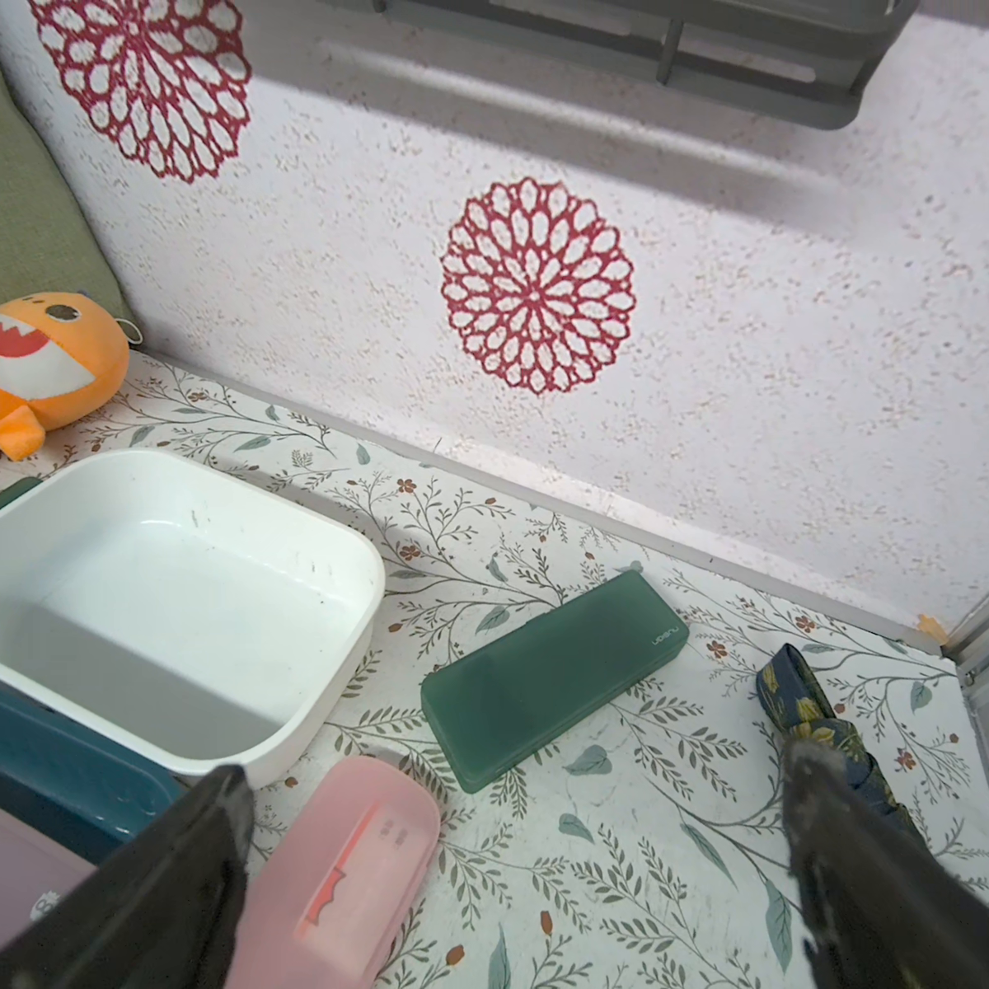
**Question:** Suppose a robot drags the pink case at (330, 897) a little to the left. Relative to the image, is that toward the centre or away from the centre?
**Answer:** away from the centre

**Question:** Would the pink case at (330, 897) have to move rightward in the picture to reach its centre?
**Answer:** yes

